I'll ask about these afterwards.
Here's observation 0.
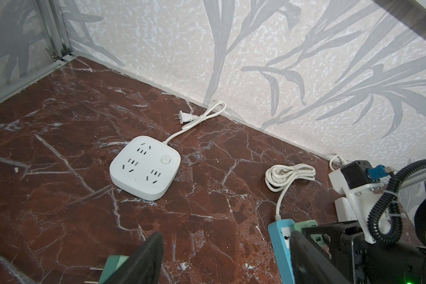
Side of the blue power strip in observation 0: right.
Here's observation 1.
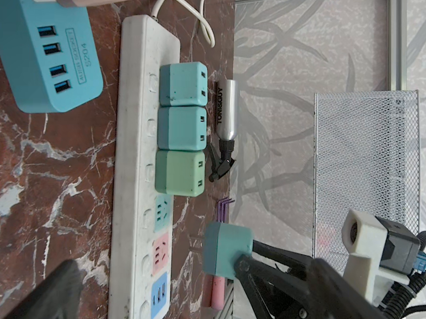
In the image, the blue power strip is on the left.
